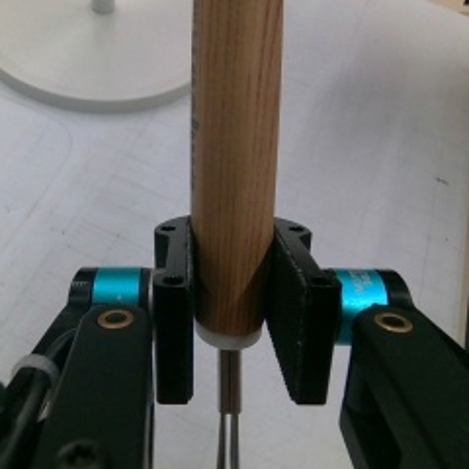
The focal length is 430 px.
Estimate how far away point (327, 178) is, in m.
0.308
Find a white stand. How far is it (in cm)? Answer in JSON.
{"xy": [94, 55], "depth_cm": 31.9}
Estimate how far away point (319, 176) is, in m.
0.308
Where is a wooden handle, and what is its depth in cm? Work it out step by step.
Location: (237, 24)
Edges: (191, 172), (273, 174)
Span in pixels = sqrt((273 - 191)^2 + (174 - 172)^2) = 82 px
Real span: about 1.7 cm
Distance from the camera = focal length * real span / span in pixels = 430 * 1.7 / 82 = 8.9 cm
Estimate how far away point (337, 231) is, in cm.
28.8
